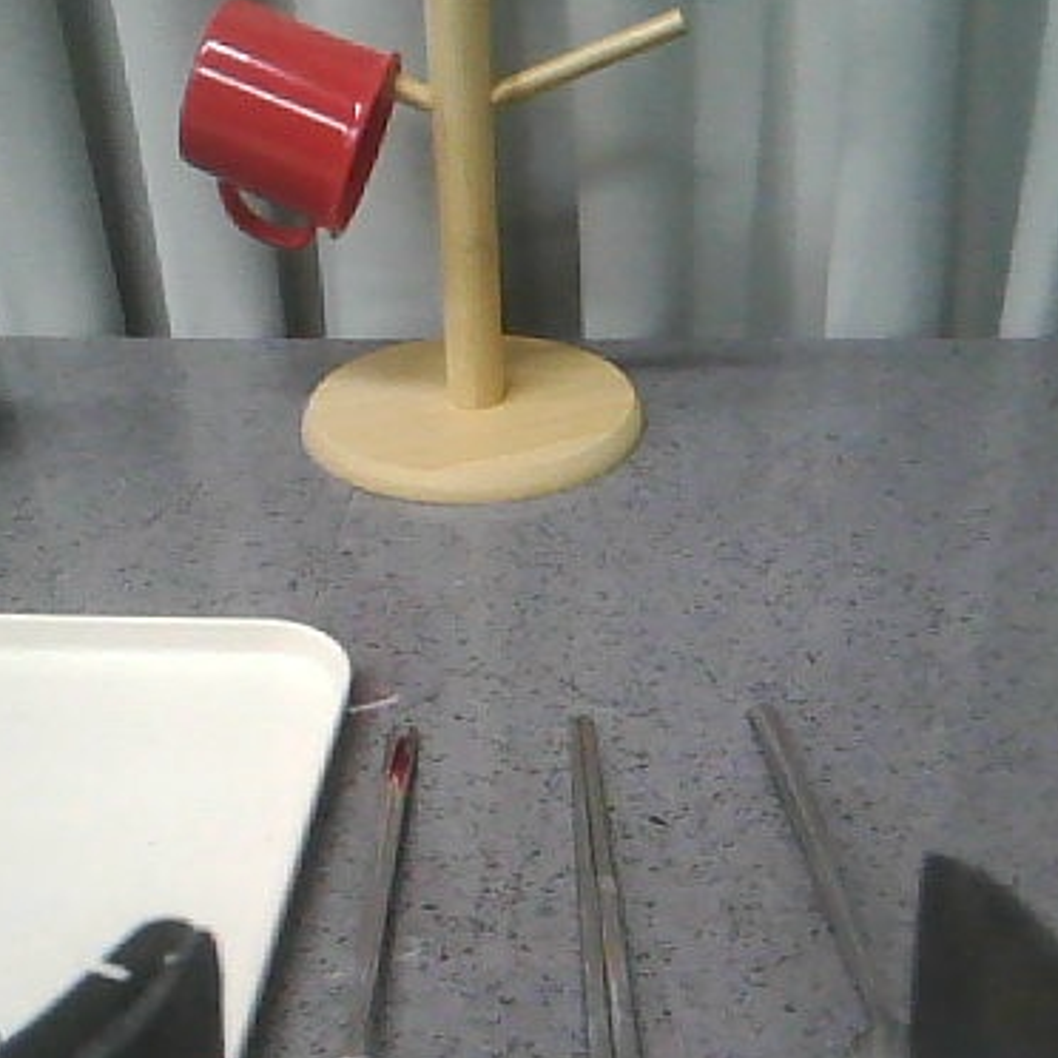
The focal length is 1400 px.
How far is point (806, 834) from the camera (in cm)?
39.2
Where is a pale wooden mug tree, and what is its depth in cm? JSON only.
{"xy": [484, 416], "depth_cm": 60.0}
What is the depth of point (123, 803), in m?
0.412
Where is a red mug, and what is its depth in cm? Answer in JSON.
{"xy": [288, 103], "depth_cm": 52.1}
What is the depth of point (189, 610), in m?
0.502
